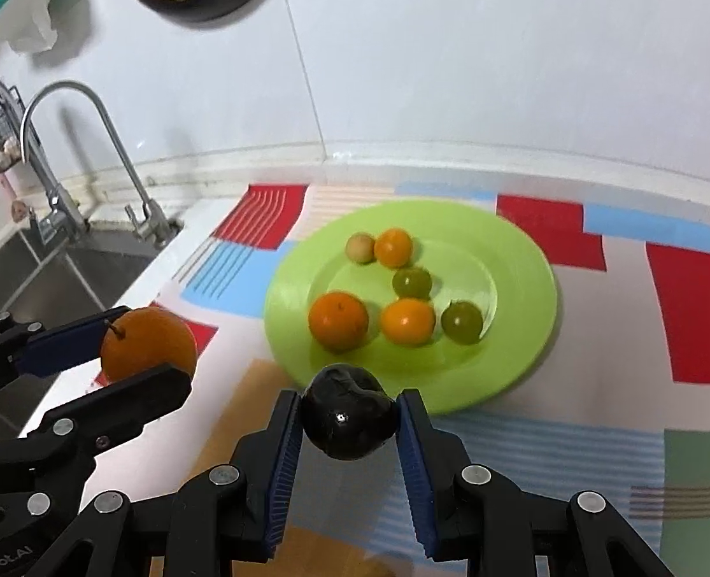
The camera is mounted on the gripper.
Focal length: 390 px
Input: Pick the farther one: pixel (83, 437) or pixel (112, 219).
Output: Pixel (112, 219)
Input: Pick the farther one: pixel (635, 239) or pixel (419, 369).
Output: Pixel (635, 239)
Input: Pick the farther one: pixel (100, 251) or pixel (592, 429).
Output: Pixel (100, 251)
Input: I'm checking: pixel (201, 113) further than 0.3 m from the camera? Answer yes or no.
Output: Yes
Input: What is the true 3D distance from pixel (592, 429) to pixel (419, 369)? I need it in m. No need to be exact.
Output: 0.12 m
